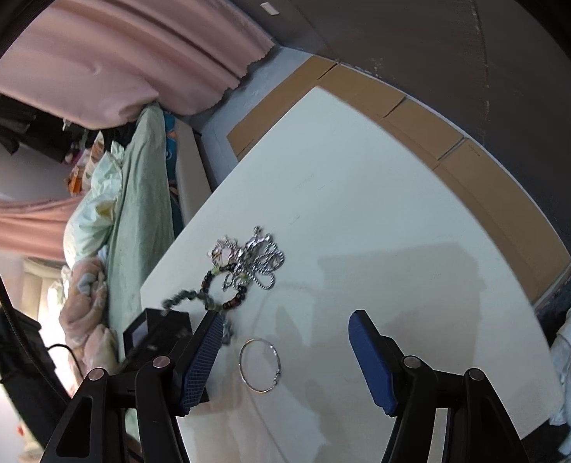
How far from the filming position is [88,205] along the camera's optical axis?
0.626m

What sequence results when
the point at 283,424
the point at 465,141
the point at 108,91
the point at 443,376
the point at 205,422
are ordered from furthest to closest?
the point at 108,91
the point at 465,141
the point at 205,422
the point at 283,424
the point at 443,376

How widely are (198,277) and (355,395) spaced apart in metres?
0.211

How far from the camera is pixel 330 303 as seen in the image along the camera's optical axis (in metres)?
0.161

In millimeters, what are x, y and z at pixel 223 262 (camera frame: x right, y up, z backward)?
(-64, -31, -241)

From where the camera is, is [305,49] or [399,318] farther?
[305,49]

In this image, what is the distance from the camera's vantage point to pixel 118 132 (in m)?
1.009

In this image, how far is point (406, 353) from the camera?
0.117 metres

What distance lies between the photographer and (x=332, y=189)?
18.6 cm

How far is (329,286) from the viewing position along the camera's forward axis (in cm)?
16.5

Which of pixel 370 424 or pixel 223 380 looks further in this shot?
pixel 223 380

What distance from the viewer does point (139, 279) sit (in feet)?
1.366

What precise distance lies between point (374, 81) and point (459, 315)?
0.905 m

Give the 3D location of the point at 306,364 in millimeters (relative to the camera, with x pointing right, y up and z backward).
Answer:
(16, -97, -156)

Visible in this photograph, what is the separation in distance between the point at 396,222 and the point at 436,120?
642mm

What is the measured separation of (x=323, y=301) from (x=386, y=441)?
0.114 metres

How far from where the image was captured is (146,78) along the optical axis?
102.1cm

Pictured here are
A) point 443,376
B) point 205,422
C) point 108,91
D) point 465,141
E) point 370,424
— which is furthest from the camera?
point 108,91

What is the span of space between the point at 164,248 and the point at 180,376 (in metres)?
0.523

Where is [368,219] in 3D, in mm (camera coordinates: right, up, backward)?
(58, 9, -160)

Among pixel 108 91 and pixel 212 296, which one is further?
pixel 108 91

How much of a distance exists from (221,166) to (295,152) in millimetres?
1020

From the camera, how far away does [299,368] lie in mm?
158
